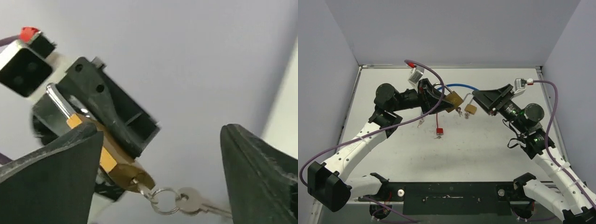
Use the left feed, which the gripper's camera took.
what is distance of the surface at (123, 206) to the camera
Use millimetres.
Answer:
Maybe 856 mm.
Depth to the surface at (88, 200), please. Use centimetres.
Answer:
Looks like 13.2 cm.
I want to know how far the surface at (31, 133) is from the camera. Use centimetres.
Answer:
I'd say 80.1 cm.
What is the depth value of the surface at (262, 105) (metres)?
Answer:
0.858 m.
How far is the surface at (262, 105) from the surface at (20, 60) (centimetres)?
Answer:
About 71.4 cm.
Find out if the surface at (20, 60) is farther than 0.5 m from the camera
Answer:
No
